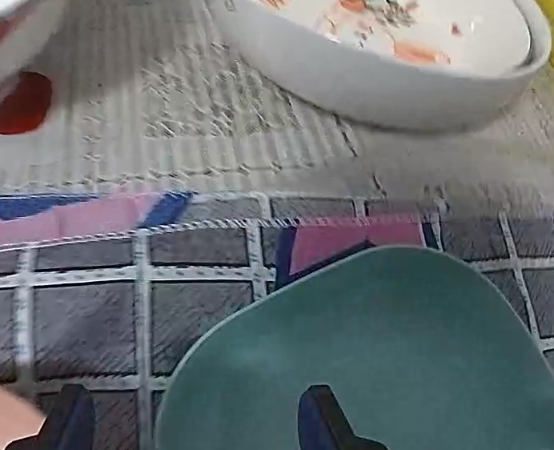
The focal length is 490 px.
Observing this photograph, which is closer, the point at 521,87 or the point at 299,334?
the point at 299,334

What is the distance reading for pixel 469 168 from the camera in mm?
240

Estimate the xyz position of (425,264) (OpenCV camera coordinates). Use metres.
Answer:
(0.056, 0.014, 0.178)

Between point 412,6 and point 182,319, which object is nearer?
point 182,319

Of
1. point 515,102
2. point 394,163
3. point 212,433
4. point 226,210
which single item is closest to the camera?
point 212,433

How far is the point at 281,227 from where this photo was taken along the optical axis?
192 mm

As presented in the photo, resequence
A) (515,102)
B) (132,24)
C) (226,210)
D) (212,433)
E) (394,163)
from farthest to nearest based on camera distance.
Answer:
1. (515,102)
2. (132,24)
3. (394,163)
4. (226,210)
5. (212,433)

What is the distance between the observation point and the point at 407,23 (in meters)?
0.292

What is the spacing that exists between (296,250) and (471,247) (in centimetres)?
8.4

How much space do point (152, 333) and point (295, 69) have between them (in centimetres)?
12.2

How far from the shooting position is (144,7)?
28.2 cm

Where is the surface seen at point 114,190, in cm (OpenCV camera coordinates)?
(-6.9, -1.6, 20.3)

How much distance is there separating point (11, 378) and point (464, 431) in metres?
0.169

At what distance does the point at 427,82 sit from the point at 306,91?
0.056 meters

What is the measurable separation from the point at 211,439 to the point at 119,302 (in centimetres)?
5.7

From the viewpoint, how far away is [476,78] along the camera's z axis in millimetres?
183

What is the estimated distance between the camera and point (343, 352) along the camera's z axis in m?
0.173

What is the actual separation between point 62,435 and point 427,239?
0.168m

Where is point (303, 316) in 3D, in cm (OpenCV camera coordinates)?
(0.9, 3.1, 16.7)

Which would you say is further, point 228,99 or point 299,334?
point 228,99

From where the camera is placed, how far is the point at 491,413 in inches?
6.67

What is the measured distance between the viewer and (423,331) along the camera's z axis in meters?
0.178

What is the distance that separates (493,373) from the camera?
0.563 feet
